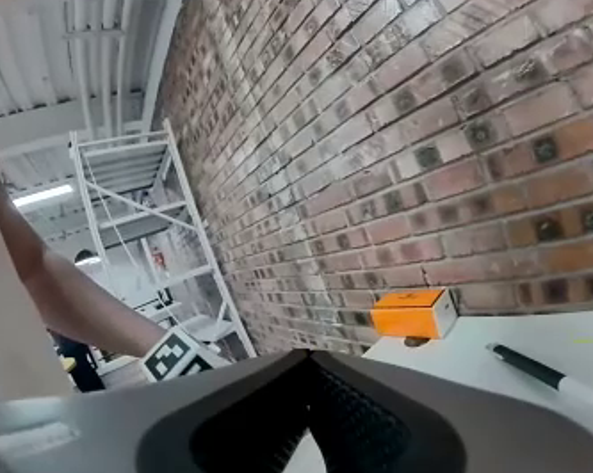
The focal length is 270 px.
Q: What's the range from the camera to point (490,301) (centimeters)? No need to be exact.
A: about 45 cm
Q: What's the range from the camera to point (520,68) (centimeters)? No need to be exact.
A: about 29 cm
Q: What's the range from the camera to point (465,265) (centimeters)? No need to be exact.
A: about 48 cm
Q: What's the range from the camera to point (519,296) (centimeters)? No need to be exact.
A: about 40 cm
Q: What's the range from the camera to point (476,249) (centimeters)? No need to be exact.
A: about 45 cm
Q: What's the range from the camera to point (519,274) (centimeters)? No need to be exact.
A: about 40 cm
